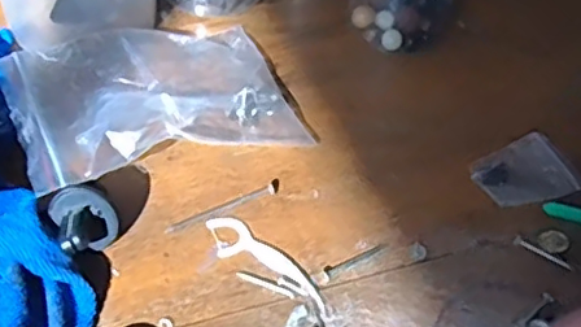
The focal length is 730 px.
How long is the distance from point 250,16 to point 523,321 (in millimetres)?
252

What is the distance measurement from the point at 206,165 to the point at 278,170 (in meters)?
0.039

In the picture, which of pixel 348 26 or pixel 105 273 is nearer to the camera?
pixel 105 273

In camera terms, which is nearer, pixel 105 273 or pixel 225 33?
pixel 105 273

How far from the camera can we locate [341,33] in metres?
0.472

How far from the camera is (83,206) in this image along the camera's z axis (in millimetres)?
350

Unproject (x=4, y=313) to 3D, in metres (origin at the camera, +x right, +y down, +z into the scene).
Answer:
(-0.125, 0.065, 0.315)

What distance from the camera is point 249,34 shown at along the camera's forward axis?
46.6 cm

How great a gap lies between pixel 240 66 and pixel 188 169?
3.16 inches

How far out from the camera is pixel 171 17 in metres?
0.469

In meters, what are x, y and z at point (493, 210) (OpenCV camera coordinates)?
(0.106, 0.025, 0.390)

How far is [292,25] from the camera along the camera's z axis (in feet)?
1.565

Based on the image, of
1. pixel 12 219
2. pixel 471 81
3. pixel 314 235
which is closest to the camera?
pixel 12 219

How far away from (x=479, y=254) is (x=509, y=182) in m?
0.049

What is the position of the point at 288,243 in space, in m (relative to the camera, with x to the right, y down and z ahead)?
(-0.001, 0.041, 0.373)

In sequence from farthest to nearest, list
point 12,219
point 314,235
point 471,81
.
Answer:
point 471,81 → point 314,235 → point 12,219

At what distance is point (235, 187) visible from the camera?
1.291 feet

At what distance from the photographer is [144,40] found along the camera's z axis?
0.430 m

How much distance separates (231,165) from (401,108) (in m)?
0.108

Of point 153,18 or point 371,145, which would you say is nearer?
point 371,145

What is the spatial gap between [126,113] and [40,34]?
0.317 ft

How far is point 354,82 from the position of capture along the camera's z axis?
1.457ft

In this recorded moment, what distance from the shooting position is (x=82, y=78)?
0.410 metres
